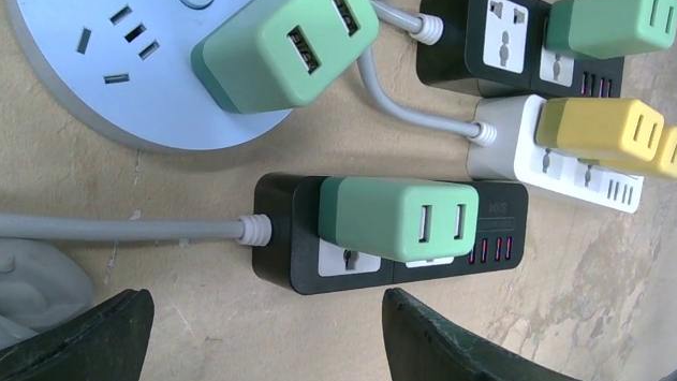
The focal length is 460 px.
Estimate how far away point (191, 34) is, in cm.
15.2
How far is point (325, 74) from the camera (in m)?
0.127
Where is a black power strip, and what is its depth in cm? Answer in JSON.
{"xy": [287, 260], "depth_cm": 18.2}
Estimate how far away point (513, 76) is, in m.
0.239
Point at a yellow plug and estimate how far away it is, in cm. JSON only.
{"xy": [595, 128], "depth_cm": 22.7}
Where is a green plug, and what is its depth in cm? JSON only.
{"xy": [397, 219], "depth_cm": 14.9}
